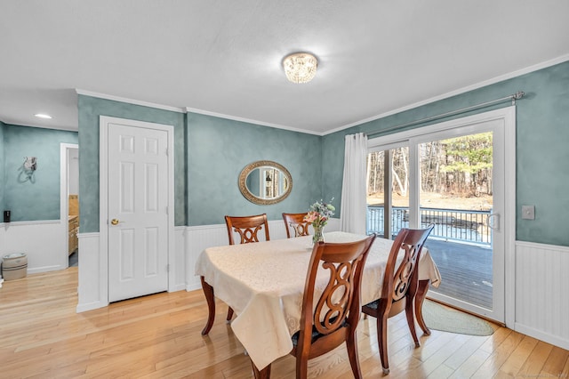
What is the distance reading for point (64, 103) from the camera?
3.15 metres

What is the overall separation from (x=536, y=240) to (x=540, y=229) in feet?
0.35

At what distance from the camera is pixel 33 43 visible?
1.87 meters

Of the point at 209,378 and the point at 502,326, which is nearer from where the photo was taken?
the point at 209,378

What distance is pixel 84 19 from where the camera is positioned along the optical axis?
5.32 feet

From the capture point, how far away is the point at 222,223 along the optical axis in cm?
366

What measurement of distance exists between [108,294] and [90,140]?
1784 mm

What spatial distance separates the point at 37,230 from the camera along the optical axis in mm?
4133

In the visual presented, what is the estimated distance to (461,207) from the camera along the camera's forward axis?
10.1 ft

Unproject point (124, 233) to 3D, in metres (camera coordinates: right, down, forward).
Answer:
(-1.94, 0.53, 3.05)

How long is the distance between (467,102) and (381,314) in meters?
2.37

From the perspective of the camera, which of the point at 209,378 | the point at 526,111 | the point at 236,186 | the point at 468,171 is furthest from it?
the point at 236,186

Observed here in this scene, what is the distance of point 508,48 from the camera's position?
1948 mm

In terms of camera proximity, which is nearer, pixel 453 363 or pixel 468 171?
pixel 453 363

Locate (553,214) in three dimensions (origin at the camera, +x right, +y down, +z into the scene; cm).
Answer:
(230, 22, 216)

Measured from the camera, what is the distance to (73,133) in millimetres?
4477

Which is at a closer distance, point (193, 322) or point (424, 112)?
point (193, 322)

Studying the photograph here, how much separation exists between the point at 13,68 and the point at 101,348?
2.55 metres

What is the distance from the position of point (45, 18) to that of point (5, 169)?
3.76 metres

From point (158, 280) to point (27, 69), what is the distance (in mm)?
2553

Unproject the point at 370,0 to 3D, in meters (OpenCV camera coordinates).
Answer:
(0.49, -1.08, 1.44)

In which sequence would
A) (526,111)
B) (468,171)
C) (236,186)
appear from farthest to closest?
(236,186) > (468,171) > (526,111)

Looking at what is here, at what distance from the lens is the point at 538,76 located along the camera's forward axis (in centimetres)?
223
